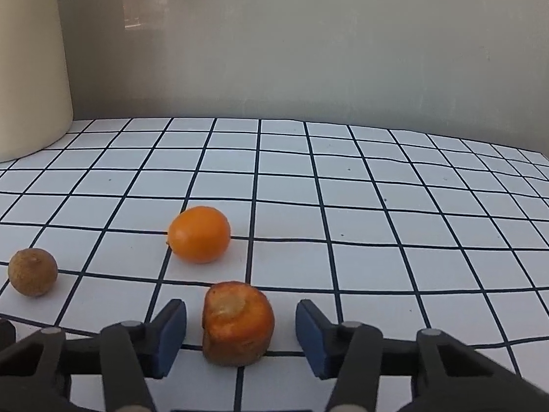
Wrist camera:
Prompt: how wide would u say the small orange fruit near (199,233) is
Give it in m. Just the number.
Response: 0.034

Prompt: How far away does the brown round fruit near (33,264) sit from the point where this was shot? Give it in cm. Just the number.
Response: 16.8

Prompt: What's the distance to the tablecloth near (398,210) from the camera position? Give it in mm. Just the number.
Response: 249

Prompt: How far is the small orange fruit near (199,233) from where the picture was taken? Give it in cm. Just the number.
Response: 18.9

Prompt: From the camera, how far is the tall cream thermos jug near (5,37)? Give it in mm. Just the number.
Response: 244

